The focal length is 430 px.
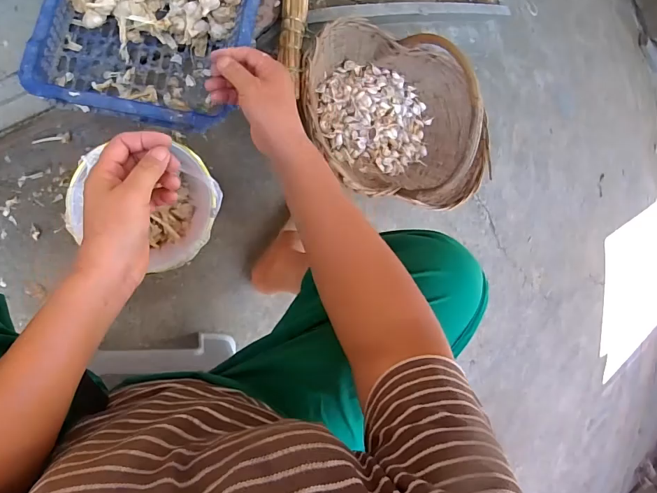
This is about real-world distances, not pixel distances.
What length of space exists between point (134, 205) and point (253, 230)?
0.561 meters

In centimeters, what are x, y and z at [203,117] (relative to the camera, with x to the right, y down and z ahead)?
(-14.3, -16.0, 49.9)

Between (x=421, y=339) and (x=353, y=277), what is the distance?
8.2cm

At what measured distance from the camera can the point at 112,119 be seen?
700 millimetres

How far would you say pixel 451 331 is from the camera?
43.0cm

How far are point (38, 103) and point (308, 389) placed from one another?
553mm

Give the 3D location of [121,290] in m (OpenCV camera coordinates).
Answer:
(-0.150, 0.031, 0.288)

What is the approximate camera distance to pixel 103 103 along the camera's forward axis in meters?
0.457

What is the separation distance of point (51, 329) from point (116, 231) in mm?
85

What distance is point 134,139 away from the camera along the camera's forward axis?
31.9cm

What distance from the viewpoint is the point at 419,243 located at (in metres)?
0.455

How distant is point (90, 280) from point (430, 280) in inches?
12.60

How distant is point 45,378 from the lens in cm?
24.2

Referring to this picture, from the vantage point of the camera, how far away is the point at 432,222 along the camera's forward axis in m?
1.062

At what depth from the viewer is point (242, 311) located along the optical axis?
84.6cm

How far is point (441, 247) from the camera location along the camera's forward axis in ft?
1.518

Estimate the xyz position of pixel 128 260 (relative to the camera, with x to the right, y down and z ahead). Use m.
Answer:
(-0.142, 0.009, 0.284)
